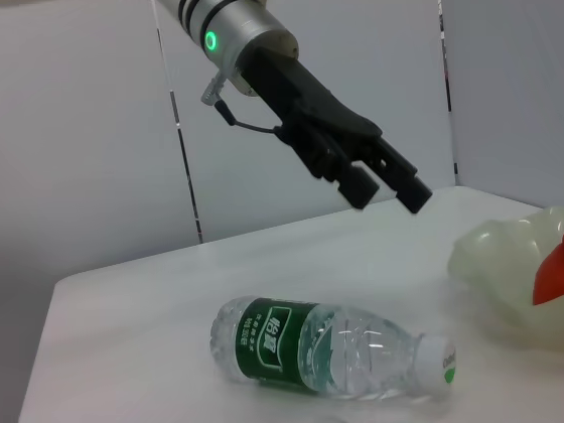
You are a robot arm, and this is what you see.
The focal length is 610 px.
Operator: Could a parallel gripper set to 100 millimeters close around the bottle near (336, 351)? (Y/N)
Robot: Y
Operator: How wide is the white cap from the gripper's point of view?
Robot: Roughly 27 millimeters.
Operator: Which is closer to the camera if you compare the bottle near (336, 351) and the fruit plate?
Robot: The closer one is the bottle.
